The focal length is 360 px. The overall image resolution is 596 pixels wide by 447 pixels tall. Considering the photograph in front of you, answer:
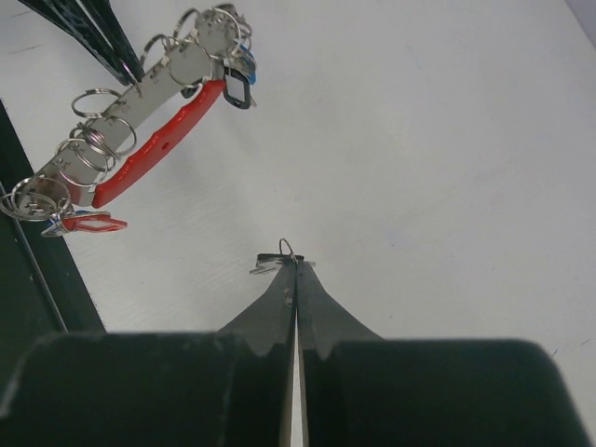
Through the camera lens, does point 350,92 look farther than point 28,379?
Yes

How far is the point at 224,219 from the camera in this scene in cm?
38.0

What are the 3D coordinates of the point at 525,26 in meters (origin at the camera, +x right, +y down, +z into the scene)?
(0.311, -0.277, 0.493)

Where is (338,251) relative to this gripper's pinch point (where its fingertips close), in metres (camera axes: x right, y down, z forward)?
(0.044, 0.008, 0.244)

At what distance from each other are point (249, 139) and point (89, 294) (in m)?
0.23

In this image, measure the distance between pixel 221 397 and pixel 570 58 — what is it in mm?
651

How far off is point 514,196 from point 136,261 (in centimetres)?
44.0

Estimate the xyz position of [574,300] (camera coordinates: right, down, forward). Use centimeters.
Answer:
(33.0, 8.6, 43.1)

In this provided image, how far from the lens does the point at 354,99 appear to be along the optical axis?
0.43m

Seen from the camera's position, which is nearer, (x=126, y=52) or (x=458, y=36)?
(x=126, y=52)

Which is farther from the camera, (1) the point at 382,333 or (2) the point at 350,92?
(2) the point at 350,92

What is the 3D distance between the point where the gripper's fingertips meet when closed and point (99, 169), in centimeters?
11.2

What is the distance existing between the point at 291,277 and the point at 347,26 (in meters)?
0.42

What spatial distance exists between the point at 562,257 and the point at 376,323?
0.830ft

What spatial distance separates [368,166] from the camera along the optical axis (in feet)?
1.37

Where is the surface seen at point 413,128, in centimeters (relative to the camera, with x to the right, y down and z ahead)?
(13.8, -12.0, 43.7)

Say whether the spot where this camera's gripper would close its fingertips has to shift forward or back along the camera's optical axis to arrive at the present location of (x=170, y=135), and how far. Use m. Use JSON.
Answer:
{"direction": "forward", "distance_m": 0.071}

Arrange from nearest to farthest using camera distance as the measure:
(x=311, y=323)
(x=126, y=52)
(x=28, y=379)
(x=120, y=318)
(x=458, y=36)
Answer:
1. (x=28, y=379)
2. (x=311, y=323)
3. (x=126, y=52)
4. (x=120, y=318)
5. (x=458, y=36)

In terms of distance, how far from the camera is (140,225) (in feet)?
1.20

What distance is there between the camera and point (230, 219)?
381mm

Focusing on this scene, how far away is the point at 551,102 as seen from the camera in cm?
47.8

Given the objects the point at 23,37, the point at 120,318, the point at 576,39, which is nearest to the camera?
the point at 120,318

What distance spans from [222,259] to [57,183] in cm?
20.5

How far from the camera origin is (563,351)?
16.43 inches

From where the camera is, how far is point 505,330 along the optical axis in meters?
0.41

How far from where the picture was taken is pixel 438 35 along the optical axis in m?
0.47

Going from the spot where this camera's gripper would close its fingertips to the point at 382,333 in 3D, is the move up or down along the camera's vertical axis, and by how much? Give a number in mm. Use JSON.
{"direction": "down", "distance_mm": 95}
